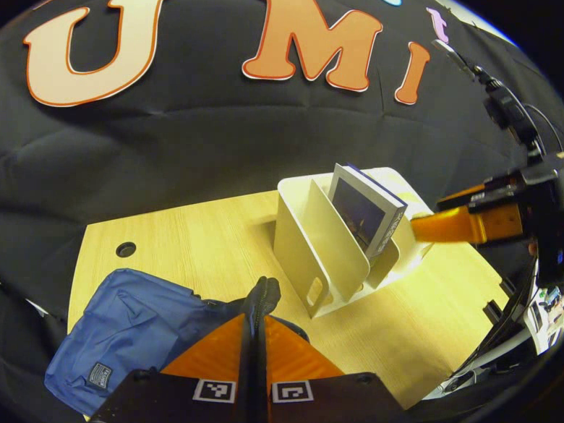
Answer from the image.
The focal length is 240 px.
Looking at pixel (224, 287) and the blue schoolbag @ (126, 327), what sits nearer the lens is the blue schoolbag @ (126, 327).
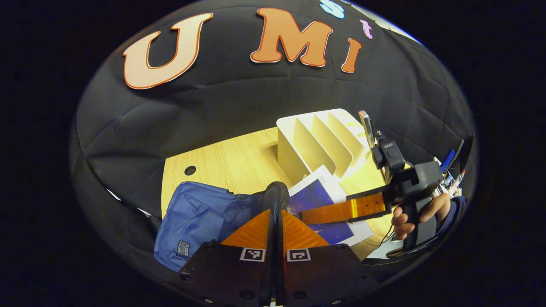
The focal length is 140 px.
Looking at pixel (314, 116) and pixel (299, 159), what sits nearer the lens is pixel (299, 159).
